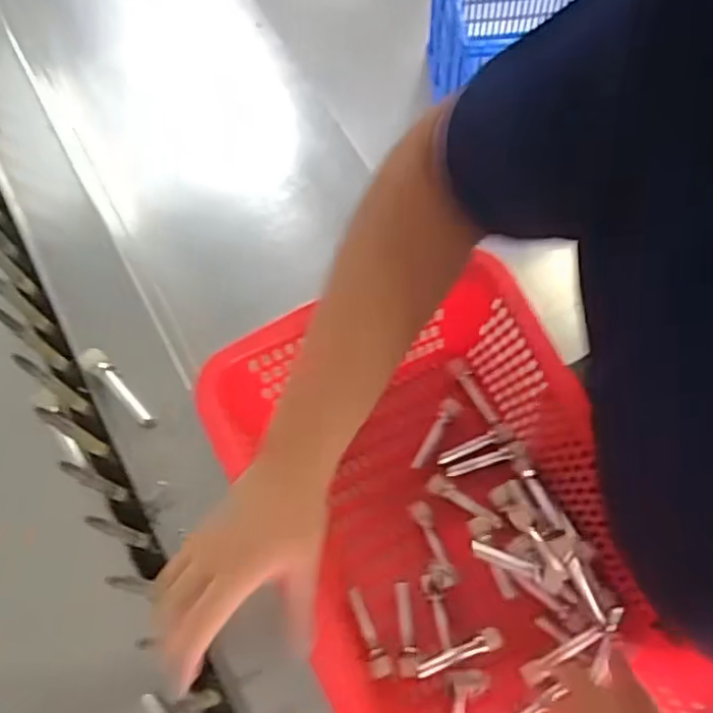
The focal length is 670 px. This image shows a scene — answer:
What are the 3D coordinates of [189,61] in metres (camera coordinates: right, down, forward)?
(-0.252, -0.449, 1.050)

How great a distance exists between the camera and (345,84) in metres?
1.858

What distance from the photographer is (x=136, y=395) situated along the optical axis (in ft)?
2.224

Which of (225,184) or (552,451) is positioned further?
(225,184)

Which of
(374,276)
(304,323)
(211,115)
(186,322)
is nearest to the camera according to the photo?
(374,276)

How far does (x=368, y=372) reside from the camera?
0.475 m

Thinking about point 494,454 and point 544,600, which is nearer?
point 544,600

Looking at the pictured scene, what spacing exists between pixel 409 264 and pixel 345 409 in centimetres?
11.2

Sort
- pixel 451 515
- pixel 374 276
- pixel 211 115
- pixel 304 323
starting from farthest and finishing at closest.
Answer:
pixel 211 115 > pixel 451 515 > pixel 304 323 > pixel 374 276

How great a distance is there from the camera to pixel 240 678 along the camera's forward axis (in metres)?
0.612

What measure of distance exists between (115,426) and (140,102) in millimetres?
587

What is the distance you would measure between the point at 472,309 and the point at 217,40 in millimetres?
615

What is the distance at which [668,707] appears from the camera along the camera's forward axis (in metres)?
0.584

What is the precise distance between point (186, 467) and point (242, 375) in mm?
106

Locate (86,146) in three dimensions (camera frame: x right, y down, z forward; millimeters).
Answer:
(-386, -301, 998)

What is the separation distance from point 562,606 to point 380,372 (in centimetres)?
39.9

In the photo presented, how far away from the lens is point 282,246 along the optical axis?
36.77 inches

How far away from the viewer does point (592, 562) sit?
70.2 centimetres

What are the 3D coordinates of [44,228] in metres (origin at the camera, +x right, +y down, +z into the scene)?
(-0.368, -0.151, 0.819)

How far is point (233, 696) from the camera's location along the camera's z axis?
595 millimetres

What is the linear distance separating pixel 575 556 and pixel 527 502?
0.271ft

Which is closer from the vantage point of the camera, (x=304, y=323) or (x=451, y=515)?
(x=304, y=323)

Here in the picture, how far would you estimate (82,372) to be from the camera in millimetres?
689
